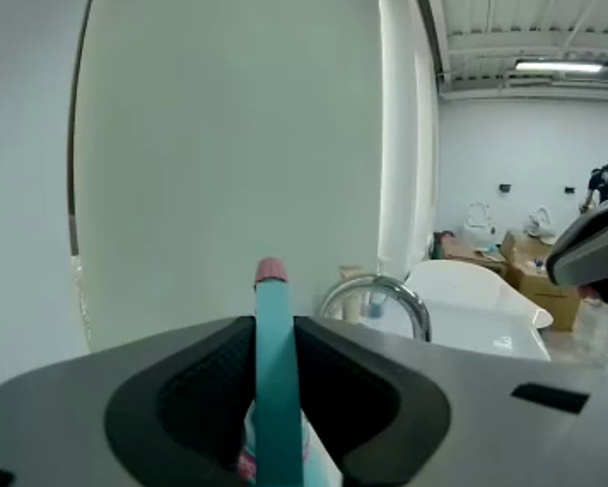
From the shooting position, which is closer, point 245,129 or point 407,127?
point 245,129

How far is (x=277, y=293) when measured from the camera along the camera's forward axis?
11.4 cm

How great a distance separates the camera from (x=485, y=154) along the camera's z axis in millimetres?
3377

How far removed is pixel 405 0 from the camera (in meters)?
1.062

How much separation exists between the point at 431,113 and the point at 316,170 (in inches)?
101.82

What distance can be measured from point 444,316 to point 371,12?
1402 mm

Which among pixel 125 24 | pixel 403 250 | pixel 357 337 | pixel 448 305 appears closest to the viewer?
pixel 357 337

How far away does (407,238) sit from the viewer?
144.2cm

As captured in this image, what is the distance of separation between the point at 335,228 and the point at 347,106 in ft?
1.466

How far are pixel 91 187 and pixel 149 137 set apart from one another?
0.342 feet

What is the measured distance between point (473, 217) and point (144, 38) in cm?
448.3

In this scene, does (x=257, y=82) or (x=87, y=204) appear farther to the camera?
(x=257, y=82)

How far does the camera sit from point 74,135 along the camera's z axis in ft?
0.687

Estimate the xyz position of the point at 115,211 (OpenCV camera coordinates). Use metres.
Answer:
(-0.242, -0.033, 0.281)

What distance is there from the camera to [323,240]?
0.832m

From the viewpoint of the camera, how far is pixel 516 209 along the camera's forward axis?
3458 millimetres

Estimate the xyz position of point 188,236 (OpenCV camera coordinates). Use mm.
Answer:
(-184, -7, 392)

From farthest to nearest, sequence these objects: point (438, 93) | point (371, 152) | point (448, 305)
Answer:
1. point (438, 93)
2. point (371, 152)
3. point (448, 305)

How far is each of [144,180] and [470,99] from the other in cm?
452.4

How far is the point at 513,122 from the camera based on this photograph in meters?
3.088

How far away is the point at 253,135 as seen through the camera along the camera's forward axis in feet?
1.550

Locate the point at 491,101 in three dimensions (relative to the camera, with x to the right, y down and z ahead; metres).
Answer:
(2.926, -2.010, 3.112)

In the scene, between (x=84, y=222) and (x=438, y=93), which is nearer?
(x=84, y=222)
